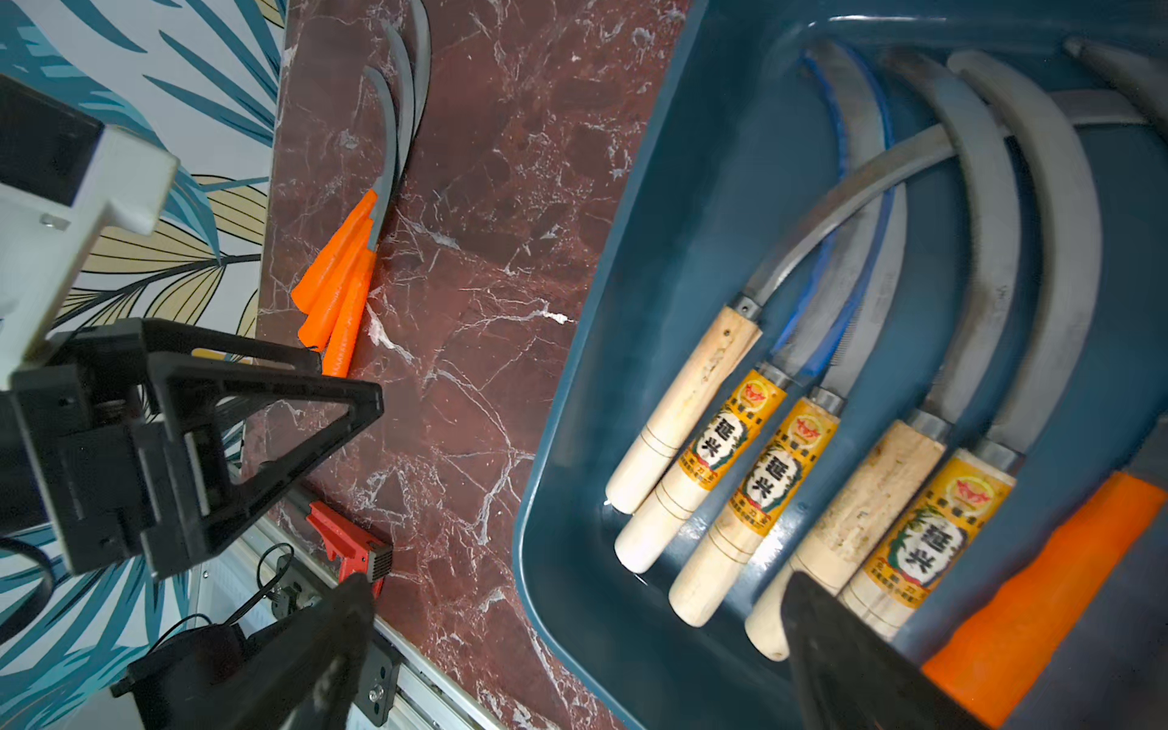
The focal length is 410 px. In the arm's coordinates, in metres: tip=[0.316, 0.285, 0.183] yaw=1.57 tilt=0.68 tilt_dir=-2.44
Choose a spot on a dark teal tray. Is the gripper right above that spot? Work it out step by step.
Dark teal tray: pixel (736, 160)
Going straight down, the gripper lands at: (699, 471)
Gap right in the picture ≈ 0.019 m
Gap up in the picture ≈ 0.160 m
Picture right, in the arm's axes = (cos(yaw), sin(yaw)) = (cos(1.57), sin(1.57)) = (0.001, 1.000)
Picture up, in the arm's axes = (-sin(yaw), cos(yaw)) = (-1.000, 0.001)
Move = gap right × picture right + gap up × picture up = 0.019 × (0.001, 1.000) + 0.160 × (-1.000, 0.001) = (-0.160, 0.019) m
Goal = tip + move = (0.316, 0.285) + (-0.160, 0.019) = (0.156, 0.304) m
Length of the move = √((-0.160)² + 0.019²) = 0.161 m
Lined up (within 0.02 m)? 0.161 ≥ 0.02, so no
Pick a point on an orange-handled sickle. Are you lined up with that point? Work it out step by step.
Orange-handled sickle: pixel (306, 292)
Going straight down, the gripper lands at: (699, 471)
Gap right in the picture ≈ -0.385 m
Gap up in the picture ≈ 0.124 m
Picture right, in the arm's axes = (cos(yaw), sin(yaw)) = (cos(1.57), sin(1.57)) = (0.001, 1.000)
Picture up, in the arm's axes = (-sin(yaw), cos(yaw)) = (-1.000, 0.001)
Move = gap right × picture right + gap up × picture up = -0.385 × (0.001, 1.000) + 0.124 × (-1.000, 0.001) = (-0.124, -0.385) m
Goal = tip + move = (0.316, 0.285) + (-0.124, -0.385) = (0.192, -0.100) m
Length of the move = √((-0.124)² + (-0.385)²) = 0.404 m
Lined up (within 0.02 m)? 0.404 ≥ 0.02, so no
